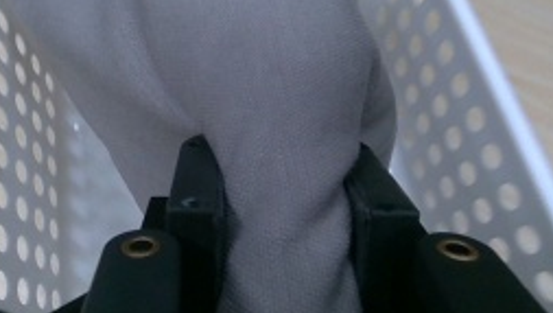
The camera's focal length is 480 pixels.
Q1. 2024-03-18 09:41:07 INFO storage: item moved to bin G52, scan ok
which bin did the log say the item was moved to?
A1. bin G52

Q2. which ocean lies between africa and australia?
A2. the indian ocean lies between them.

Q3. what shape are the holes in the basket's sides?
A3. they're round.

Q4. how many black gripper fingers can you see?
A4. two of them

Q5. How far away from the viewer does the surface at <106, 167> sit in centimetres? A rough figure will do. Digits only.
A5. 21

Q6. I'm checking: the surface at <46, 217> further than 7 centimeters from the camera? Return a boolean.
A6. true

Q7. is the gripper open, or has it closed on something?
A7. it's closed on some grey fabric bunched between its fingers.

